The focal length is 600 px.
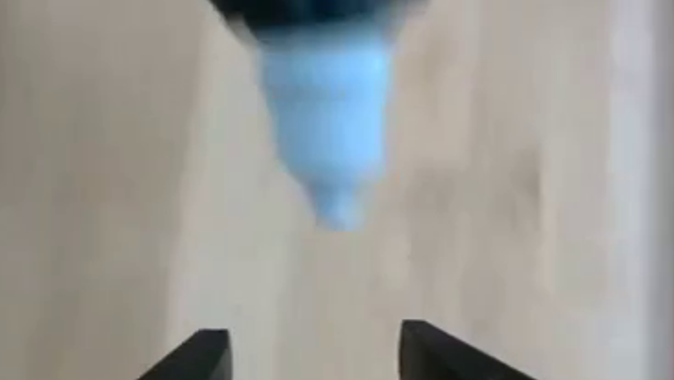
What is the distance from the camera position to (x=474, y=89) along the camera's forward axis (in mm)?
306

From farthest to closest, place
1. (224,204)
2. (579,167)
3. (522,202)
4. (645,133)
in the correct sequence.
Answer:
1. (645,133)
2. (579,167)
3. (522,202)
4. (224,204)

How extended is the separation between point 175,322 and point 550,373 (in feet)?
0.63

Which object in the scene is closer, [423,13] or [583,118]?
[423,13]

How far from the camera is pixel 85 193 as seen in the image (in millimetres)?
203

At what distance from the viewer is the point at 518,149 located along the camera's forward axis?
1.032 ft

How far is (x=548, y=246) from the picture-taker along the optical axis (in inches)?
12.34

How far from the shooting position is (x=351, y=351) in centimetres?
24.7

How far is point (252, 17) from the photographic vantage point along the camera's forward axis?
0.07 meters

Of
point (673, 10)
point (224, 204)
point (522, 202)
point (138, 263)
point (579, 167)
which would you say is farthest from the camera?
point (673, 10)

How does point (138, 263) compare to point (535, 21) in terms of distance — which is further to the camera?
point (535, 21)

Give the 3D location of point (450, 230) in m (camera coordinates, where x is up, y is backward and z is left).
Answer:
(-0.019, -0.284, -0.052)

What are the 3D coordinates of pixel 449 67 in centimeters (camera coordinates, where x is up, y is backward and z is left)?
(5.8, -30.0, -5.2)

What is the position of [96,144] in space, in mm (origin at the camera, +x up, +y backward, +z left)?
(17, -209, 88)

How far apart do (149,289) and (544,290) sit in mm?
199

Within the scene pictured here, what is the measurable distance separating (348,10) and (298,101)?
11 mm

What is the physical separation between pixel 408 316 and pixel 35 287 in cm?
15.5

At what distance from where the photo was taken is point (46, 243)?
0.635ft

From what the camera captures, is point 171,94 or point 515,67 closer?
point 171,94

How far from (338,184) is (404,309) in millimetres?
198

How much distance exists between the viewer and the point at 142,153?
217mm

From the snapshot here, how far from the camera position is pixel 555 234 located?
0.32 meters

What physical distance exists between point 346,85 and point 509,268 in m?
0.25
